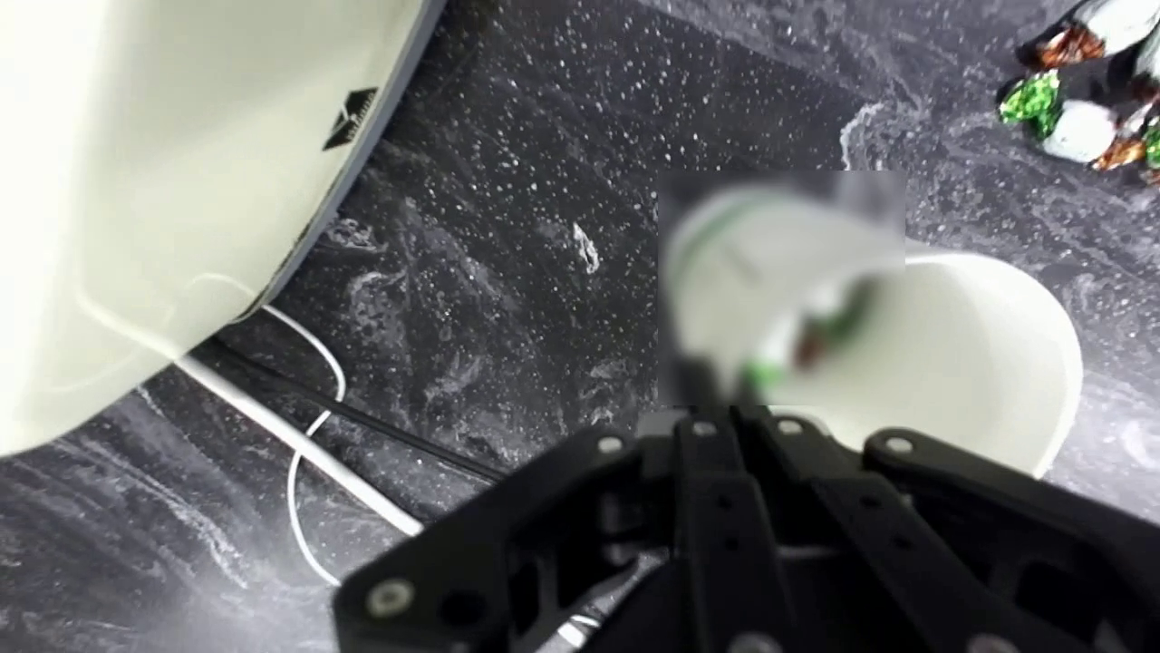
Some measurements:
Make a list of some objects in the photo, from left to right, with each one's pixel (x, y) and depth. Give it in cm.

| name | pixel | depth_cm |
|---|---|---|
| white electric kettle | [169, 165] | 16.1 |
| black cable | [275, 378] | 33.1 |
| wrapped candy | [1081, 131] | 25.5 |

